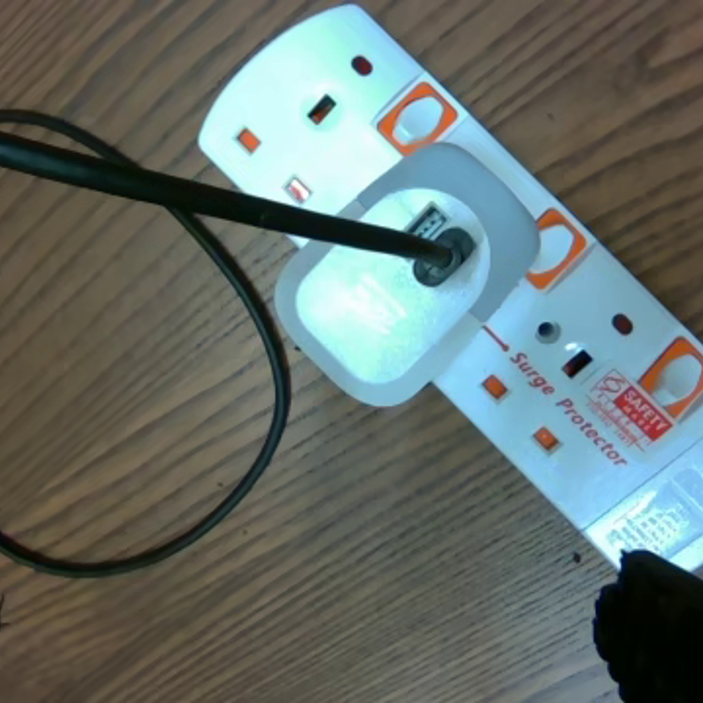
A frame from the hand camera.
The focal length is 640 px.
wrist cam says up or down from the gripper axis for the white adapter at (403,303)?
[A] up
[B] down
A
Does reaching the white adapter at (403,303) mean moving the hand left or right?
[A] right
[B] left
A
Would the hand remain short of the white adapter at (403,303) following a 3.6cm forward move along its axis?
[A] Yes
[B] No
A
